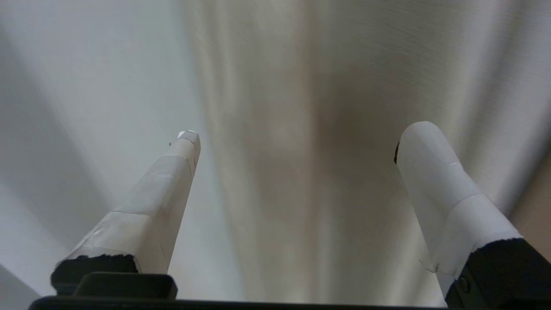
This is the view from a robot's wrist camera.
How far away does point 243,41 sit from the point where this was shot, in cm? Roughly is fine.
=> 22 centimeters.
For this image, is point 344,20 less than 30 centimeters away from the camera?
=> Yes.
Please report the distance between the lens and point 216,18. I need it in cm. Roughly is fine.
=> 21 centimeters.
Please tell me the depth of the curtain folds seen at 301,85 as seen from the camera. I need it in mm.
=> 235 millimeters.
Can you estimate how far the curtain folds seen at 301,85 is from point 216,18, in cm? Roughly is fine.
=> 8 centimeters.
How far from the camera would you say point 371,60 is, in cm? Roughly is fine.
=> 21 centimeters.
